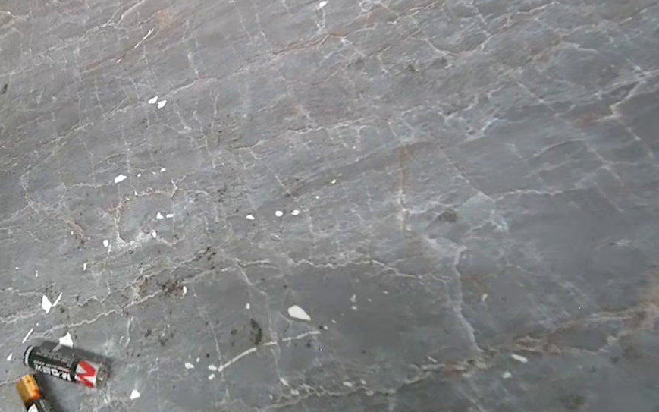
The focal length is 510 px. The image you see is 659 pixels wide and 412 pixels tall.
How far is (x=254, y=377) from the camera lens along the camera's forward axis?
209 millimetres

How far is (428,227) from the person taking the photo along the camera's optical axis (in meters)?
0.238

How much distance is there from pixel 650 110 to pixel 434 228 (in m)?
0.092

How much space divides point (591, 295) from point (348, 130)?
0.112 meters

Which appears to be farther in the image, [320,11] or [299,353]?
[320,11]

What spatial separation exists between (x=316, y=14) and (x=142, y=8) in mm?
124

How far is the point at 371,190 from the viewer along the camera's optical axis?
249 millimetres

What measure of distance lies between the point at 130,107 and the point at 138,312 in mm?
129

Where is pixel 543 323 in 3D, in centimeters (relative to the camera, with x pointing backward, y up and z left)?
(-21.6, -3.9, -6.9)

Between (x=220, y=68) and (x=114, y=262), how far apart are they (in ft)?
0.416

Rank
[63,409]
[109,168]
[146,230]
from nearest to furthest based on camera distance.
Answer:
[63,409]
[146,230]
[109,168]

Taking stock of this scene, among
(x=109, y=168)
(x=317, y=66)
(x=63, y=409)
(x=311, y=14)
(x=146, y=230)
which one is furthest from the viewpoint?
(x=311, y=14)

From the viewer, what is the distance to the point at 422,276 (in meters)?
0.228

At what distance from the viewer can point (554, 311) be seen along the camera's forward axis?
0.717 ft

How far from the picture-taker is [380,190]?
0.249 metres

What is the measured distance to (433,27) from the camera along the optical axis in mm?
294

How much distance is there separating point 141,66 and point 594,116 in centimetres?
23.0

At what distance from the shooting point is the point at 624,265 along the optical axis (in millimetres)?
226

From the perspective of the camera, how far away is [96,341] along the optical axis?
0.220 m

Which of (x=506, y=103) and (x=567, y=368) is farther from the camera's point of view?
(x=506, y=103)

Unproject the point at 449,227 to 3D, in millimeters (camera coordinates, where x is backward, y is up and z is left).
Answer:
(-238, -8, -44)

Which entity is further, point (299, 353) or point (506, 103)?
point (506, 103)

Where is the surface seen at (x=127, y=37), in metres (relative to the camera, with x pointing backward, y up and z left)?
(-0.325, 0.109, 0.136)
